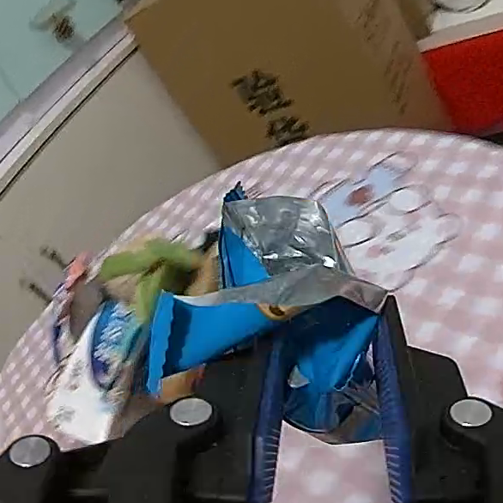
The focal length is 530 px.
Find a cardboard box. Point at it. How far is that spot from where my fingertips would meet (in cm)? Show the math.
Where the fingertips would meet: at (335, 325), depth ~ 12.9 cm
Cardboard box: at (277, 39), depth ~ 95.8 cm
Forward = object depth - fingertip depth = 95.8 - 12.9 = 82.9 cm
Right of the fingertips ~ -10.1 cm
Down from the fingertips ~ -29.5 cm
Total distance = sqrt(forward**2 + right**2 + down**2) = sqrt(82.9**2 + (-10.1)**2 + (-29.5)**2) = 88.6 cm
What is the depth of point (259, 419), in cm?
8.2
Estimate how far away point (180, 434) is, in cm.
7.5
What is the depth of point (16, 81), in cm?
90.7
